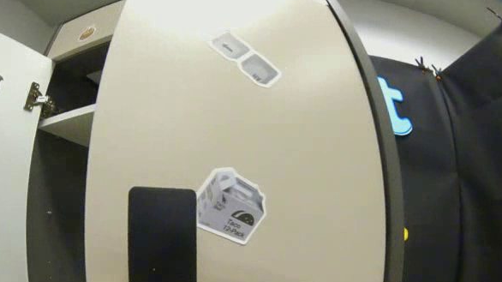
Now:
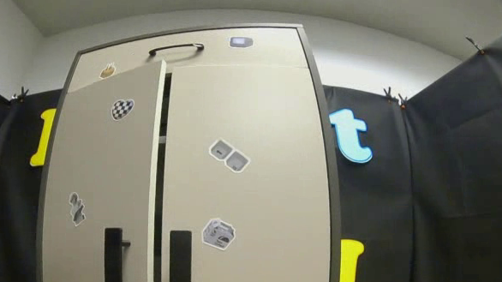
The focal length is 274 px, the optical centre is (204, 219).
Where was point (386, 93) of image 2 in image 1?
[418, 62]
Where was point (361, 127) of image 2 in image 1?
[397, 96]
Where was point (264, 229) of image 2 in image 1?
[293, 198]
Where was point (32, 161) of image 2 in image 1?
hidden
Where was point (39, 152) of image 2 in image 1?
hidden
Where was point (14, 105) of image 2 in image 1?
hidden
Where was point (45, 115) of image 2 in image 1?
hidden
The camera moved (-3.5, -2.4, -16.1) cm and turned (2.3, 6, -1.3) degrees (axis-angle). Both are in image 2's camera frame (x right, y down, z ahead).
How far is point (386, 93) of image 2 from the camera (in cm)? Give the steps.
Same point in image 1: (418, 62)
Lens distortion: too large to triangulate
Depth by eye ≈ 106.0 cm
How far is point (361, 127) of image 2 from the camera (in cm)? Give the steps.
Same point in image 1: (397, 96)
Lens distortion: too large to triangulate
Depth by eye ≈ 102.9 cm
